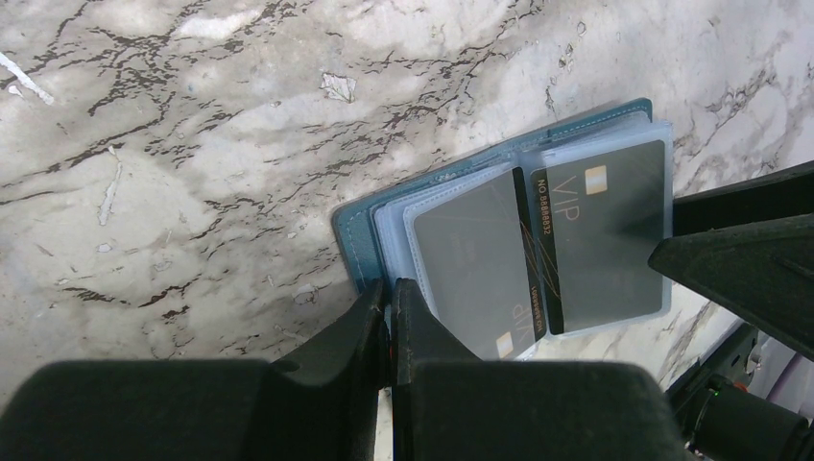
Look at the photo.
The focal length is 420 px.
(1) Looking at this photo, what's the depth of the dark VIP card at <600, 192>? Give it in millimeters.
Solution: Depth: 170 mm.
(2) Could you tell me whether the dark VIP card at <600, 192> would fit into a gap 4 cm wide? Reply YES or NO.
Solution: NO
